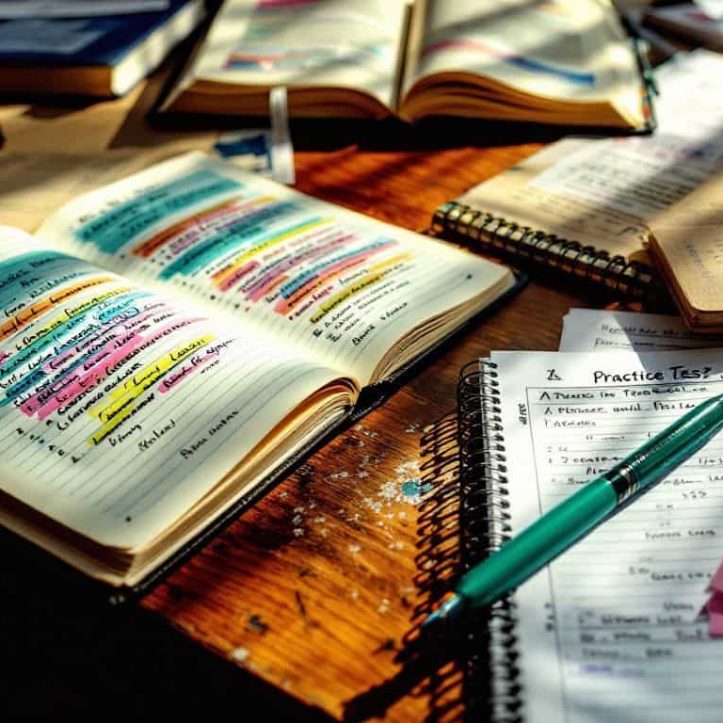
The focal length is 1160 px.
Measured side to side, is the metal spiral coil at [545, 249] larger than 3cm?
no
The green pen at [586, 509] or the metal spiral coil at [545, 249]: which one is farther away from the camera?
the metal spiral coil
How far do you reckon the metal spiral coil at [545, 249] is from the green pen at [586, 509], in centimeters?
approx. 17.7cm
